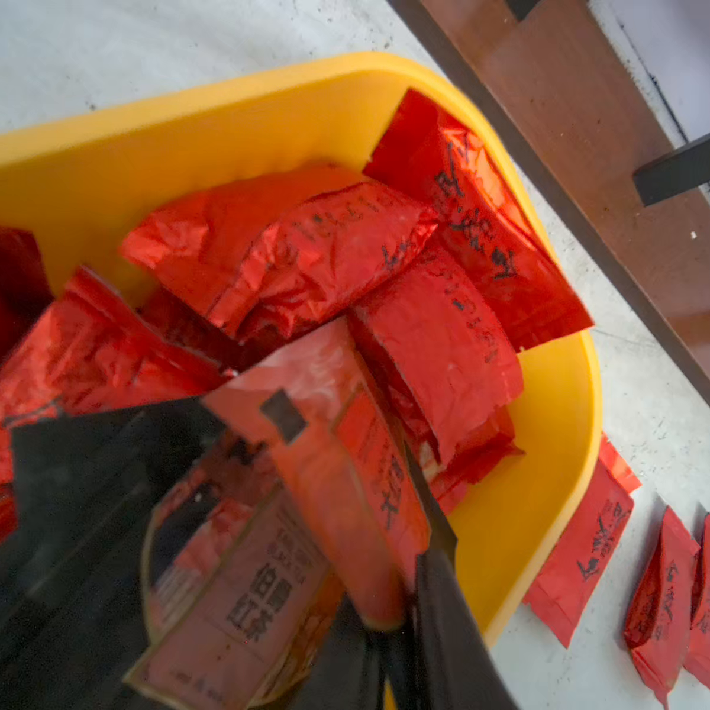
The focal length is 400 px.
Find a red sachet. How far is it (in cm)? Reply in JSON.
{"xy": [431, 158], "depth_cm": 15.3}
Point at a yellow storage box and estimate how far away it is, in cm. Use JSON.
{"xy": [72, 178], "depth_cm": 9.0}
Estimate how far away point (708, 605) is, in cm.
28.9
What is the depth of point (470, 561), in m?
0.140
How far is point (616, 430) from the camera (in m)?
0.278
